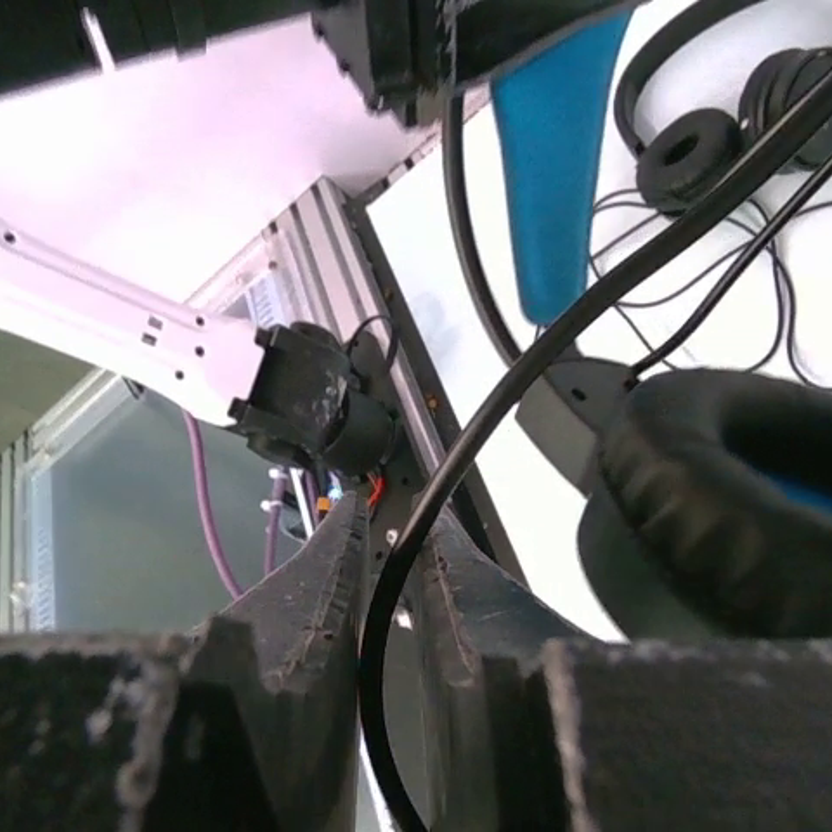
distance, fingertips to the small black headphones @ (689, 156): 39.6 centimetres
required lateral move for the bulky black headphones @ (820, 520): right
